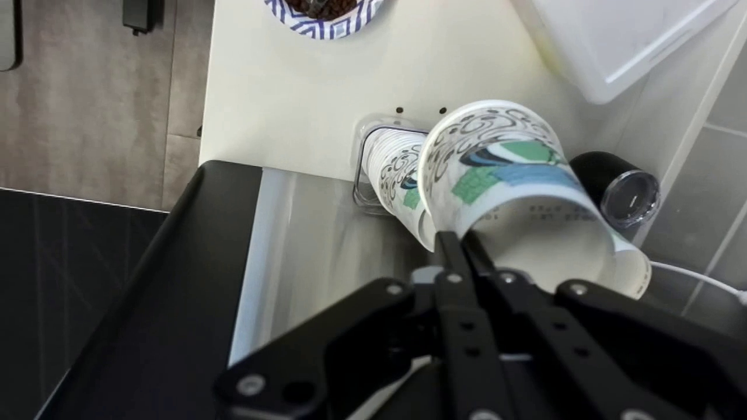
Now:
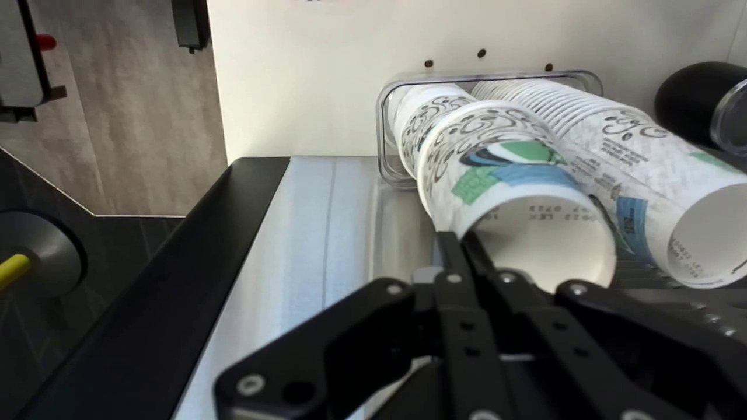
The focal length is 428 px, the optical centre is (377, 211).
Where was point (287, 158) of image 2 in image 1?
[259, 168]
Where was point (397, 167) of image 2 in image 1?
[367, 194]
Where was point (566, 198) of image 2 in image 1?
moved
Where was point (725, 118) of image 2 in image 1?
[612, 197]
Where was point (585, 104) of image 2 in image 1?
hidden
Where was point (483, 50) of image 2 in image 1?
[444, 108]
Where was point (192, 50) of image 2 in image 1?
[136, 32]
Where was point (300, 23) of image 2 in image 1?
[296, 52]
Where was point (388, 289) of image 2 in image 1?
on the gripper
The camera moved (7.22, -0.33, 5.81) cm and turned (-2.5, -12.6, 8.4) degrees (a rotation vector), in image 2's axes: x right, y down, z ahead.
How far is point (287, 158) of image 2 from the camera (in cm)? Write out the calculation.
Same point in image 1: (259, 168)
Lens distortion: small
Corrected for the turn = (259, 168) rotated by (2.5, 12.6, -8.4) degrees = (349, 161)
Shift in x = 349 − 287 = 62 px
Pixels from centre = 349 − 377 = -28 px
Depth = (focal length × move right − pixels from centre × move ahead) / shift = (428 × 7.22 − (-28) × 5.81) / 62 = (3090.16 − (-162.68)) / 62 = 3252.84 / 62 = 52.5 cm
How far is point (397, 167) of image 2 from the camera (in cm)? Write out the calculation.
Same point in image 1: (367, 194)
Lens distortion: small
Corrected for the turn = (367, 194) rotated by (2.5, 12.6, -8.4) degrees = (458, 169)
Shift in x = 458 − 397 = 61 px
Pixels from centre = 458 − 377 = 81 px
Depth = (focal length × move right − pixels from centre × move ahead) / shift = (428 × 7.22 − 81 × 5.81) / 61 = (3090.16 − 470.61) / 61 = 2619.55 / 61 = 42.9 cm
